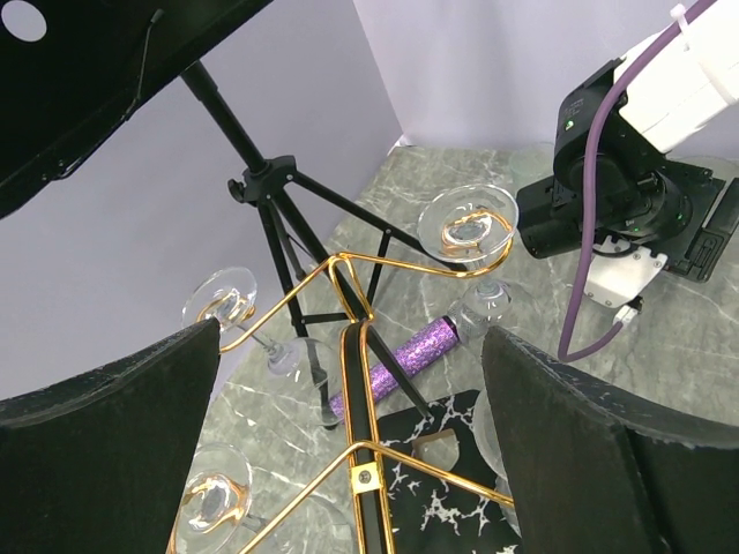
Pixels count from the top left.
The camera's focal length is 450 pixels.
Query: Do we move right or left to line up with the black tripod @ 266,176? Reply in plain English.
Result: Pretty sure it's left.
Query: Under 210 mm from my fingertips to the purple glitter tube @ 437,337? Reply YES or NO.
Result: NO
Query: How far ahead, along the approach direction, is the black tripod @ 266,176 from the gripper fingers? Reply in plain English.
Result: 293 mm ahead.
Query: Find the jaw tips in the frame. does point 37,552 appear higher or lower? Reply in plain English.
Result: Point 37,552 is lower in the frame.
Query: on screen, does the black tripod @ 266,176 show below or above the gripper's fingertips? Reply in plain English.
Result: In the photo, the black tripod @ 266,176 is above the gripper's fingertips.
